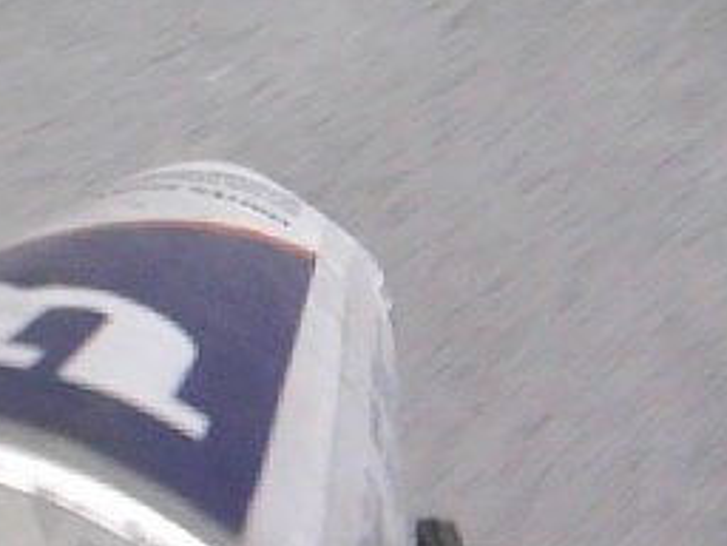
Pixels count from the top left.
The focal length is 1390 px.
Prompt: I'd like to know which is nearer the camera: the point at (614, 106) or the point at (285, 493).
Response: the point at (285, 493)

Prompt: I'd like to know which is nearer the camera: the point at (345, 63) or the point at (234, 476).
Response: the point at (234, 476)

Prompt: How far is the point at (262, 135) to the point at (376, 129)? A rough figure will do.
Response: 3 centimetres

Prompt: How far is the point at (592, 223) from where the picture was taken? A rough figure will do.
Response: 40 centimetres

